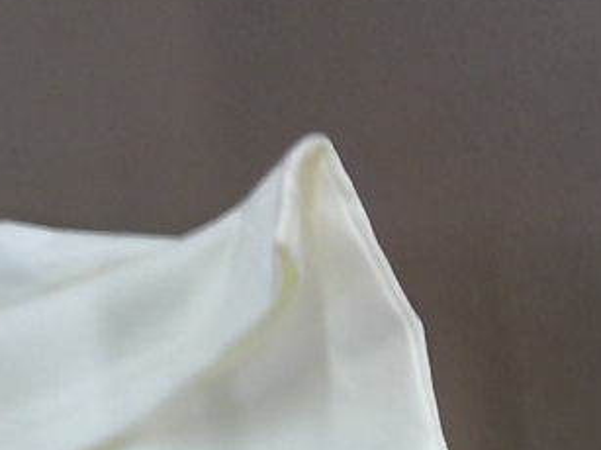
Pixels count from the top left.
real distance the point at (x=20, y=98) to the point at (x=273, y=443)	145 mm
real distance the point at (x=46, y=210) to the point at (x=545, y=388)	167 mm
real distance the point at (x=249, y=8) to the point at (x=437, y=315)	113 mm
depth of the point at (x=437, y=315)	245 mm
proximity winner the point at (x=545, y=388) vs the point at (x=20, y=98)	the point at (x=545, y=388)
